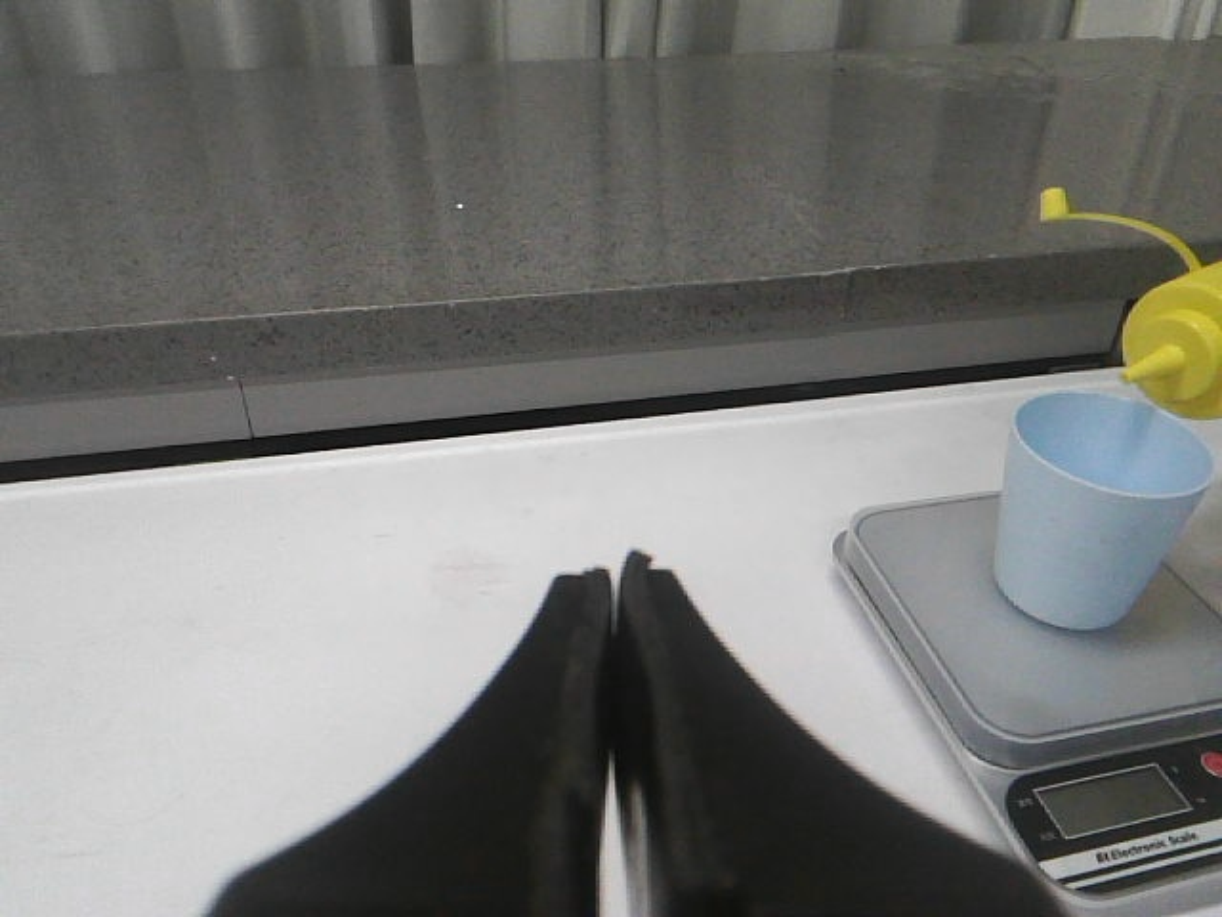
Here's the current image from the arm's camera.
> For the cup near (1089, 530) to be kept by the crop, which half of the frame should be trimmed off, left or right?
Left
> If the camera had to dodge the scale near (1083, 734), which way should it dodge, left or right?
Left
> Would the test x < width / 2 evaluate to true for the cup near (1089, 530)?
No
> Moving sideways, through which edge could the scale near (1083, 734) leave the frame only after the longer trip: right or left?
Left
